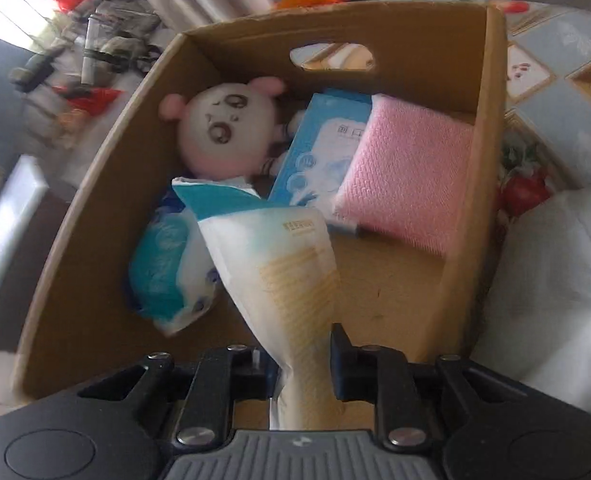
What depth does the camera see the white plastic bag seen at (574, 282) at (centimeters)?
15.2 cm.
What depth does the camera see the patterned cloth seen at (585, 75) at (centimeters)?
28.1 cm.
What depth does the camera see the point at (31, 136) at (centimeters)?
175.6 cm.
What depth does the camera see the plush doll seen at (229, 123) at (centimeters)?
32.8 cm.
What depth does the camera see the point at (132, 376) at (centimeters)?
7.7 cm.
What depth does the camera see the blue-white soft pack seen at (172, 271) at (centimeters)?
28.1 cm.
